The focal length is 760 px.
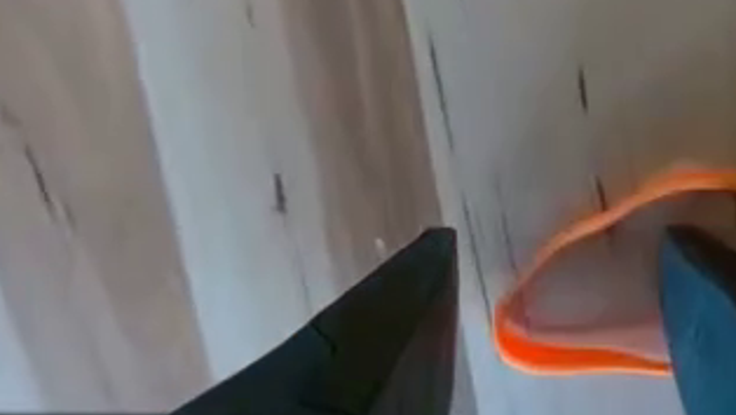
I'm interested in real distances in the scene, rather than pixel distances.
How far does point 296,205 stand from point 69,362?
5.3 cm

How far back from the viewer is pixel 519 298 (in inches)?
4.46

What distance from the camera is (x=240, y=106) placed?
0.120 m

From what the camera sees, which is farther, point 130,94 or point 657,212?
point 130,94

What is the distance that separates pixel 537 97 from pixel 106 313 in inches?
3.22

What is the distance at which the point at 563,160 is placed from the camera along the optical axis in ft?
0.347

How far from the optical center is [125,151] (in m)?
0.129

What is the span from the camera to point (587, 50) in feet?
0.329

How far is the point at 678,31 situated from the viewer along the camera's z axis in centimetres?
9.6

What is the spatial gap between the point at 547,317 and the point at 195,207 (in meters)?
0.058

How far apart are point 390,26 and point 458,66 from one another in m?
0.011

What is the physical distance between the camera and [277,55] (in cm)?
11.6

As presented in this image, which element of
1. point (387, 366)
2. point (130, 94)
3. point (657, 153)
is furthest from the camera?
point (130, 94)

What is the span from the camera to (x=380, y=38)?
110 mm

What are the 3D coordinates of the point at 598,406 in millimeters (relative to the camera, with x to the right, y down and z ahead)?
(35, 30, 114)

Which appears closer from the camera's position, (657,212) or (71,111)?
(657,212)

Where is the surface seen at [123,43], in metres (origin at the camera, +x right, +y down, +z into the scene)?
(-0.037, -0.026, 0.124)

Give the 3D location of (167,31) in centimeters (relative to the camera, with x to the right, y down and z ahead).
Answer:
(-3.0, -2.7, 12.1)

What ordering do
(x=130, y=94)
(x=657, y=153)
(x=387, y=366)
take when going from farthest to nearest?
(x=130, y=94) → (x=657, y=153) → (x=387, y=366)

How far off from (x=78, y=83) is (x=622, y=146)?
0.281 ft

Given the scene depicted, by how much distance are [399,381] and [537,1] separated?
0.188 feet

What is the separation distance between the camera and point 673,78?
9.8 centimetres

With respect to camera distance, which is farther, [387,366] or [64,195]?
[64,195]
